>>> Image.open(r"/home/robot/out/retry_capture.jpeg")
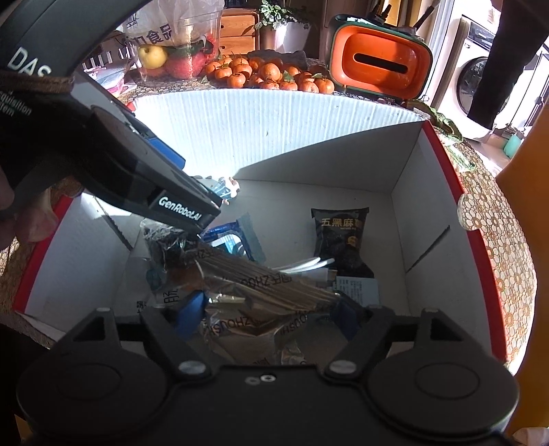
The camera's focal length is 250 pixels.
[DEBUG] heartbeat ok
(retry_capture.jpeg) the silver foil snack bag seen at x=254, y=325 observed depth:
15 centimetres
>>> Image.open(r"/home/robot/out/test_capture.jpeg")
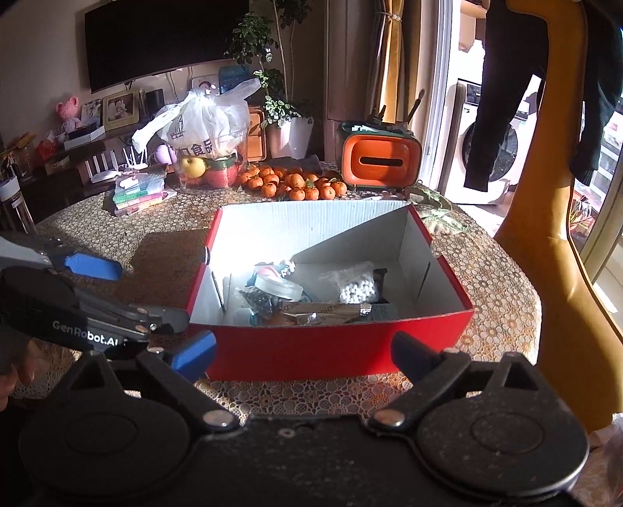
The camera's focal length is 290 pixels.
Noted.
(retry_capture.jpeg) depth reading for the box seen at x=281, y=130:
22 centimetres
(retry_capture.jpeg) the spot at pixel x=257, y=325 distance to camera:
15 centimetres
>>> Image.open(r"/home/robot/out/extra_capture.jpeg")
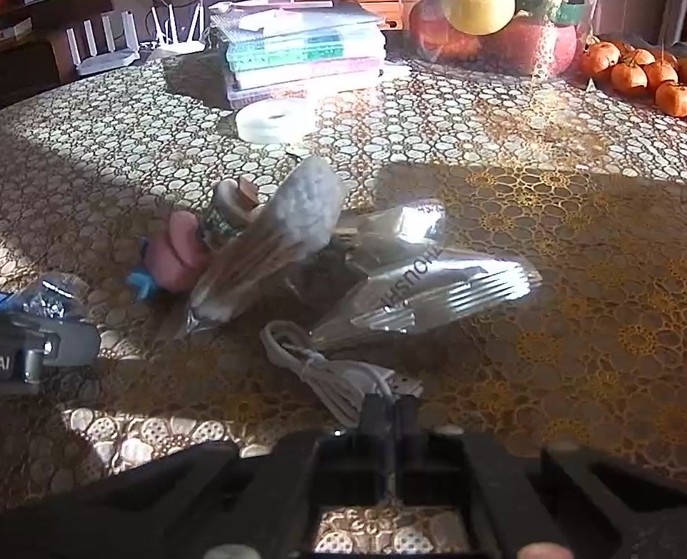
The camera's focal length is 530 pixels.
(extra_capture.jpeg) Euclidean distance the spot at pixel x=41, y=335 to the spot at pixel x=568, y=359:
21 centimetres
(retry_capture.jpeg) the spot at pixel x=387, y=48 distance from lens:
32 centimetres
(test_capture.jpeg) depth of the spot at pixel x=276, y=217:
41 centimetres
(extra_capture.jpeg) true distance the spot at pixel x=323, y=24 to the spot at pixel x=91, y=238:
27 centimetres
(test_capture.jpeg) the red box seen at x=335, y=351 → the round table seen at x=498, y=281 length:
36 centimetres
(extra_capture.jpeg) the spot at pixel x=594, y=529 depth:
6 centimetres
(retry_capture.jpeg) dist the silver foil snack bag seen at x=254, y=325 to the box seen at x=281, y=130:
17 centimetres
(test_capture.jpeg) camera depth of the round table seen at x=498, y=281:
43 centimetres
